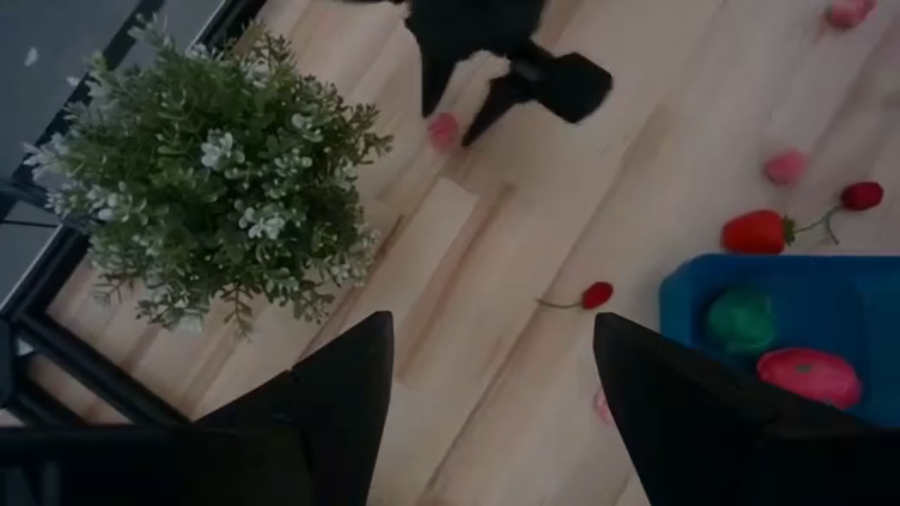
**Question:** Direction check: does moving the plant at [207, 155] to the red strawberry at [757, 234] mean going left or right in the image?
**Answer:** Right

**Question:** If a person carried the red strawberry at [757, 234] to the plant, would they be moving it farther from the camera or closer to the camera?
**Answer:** Closer

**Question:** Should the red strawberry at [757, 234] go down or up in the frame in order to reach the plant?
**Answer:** Up

